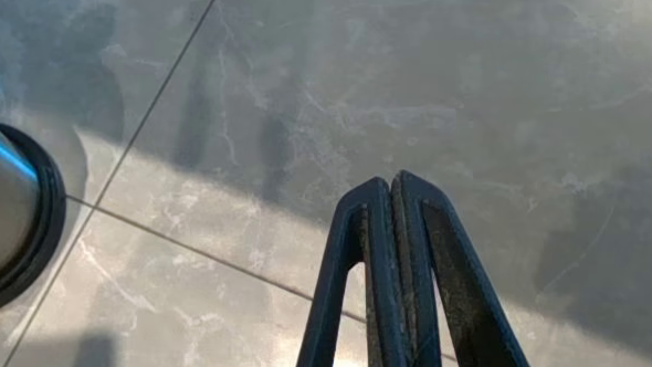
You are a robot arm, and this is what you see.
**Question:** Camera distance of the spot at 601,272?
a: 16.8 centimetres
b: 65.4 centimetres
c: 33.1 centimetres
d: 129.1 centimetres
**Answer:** b

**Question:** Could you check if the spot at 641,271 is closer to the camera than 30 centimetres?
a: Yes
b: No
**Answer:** b

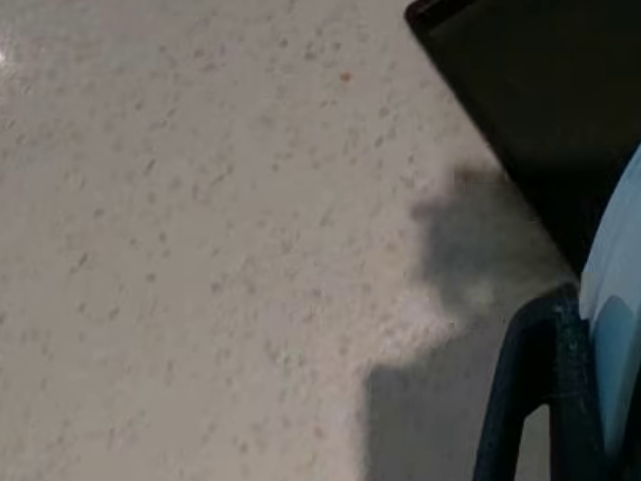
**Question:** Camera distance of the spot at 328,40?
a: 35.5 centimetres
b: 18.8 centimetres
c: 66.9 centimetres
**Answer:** a

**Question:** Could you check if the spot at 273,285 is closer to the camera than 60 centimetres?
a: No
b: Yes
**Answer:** b

